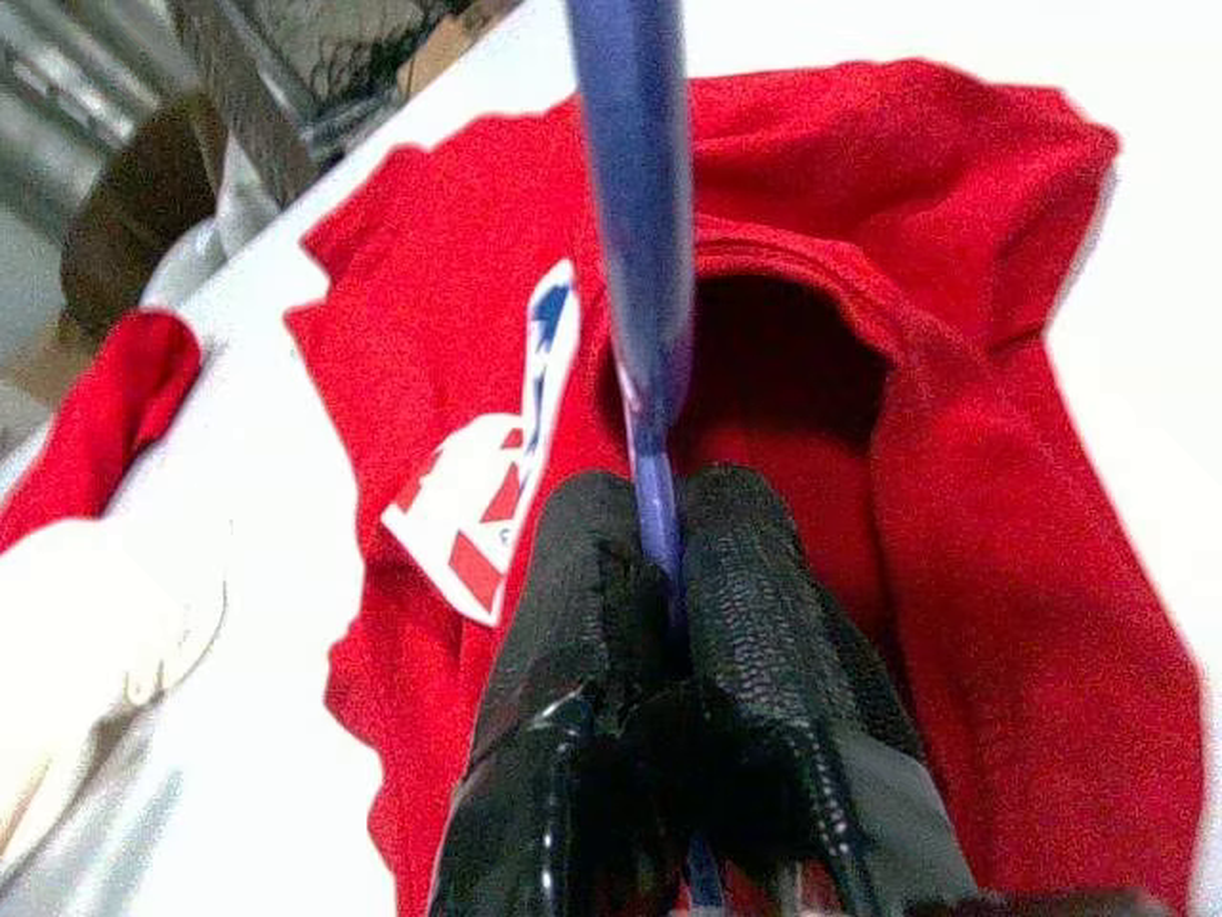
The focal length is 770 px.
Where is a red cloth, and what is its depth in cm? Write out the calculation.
Pixel: (121, 405)
Endpoints: (35, 528), (179, 321)
Apparent size = √((179 - 35)² + (528 - 321)²) = 252 px
Actual size ≈ 16.2 cm
Distance from the camera = focal length · actual size / apparent size = 770 · 16.2 / 252 = 49.5 cm
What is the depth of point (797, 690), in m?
0.058
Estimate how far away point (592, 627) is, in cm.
6.5
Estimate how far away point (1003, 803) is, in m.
0.108
